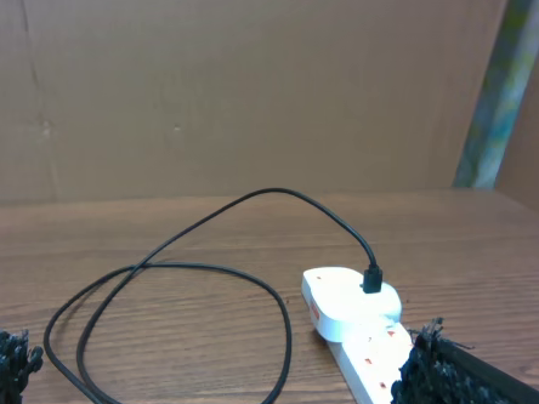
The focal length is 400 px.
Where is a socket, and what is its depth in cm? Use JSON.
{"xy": [357, 326], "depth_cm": 30.7}
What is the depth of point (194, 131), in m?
0.600
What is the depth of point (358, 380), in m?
0.287
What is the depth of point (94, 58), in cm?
54.3
